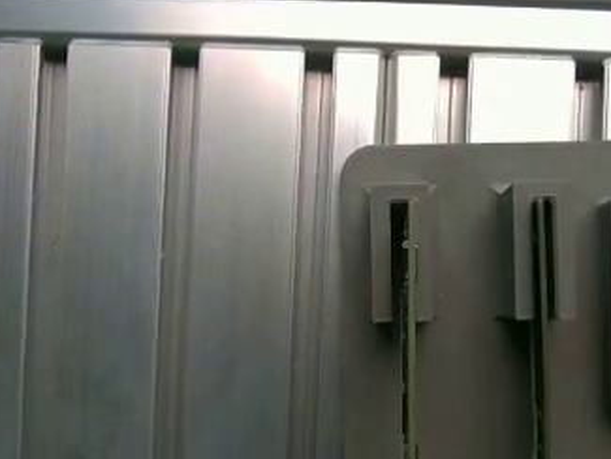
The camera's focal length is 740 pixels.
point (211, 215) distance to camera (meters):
0.222
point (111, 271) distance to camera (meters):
0.224
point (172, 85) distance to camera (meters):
0.229
